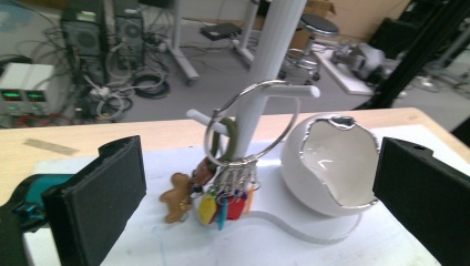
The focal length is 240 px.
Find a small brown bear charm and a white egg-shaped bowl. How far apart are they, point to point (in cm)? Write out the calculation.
Small brown bear charm: at (175, 196), depth ≈ 27.6 cm
White egg-shaped bowl: at (330, 149), depth ≈ 35.5 cm
Offset across the image ≈ 21.5 cm
Depth offset = 35.5 - 27.6 = 7.9 cm
Distance = √(offset across the image² + depth offset²) = √(21.5² + 7.9²) = 22.9 cm
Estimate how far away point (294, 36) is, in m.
2.119
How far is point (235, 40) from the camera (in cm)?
218.7
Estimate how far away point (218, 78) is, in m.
1.734
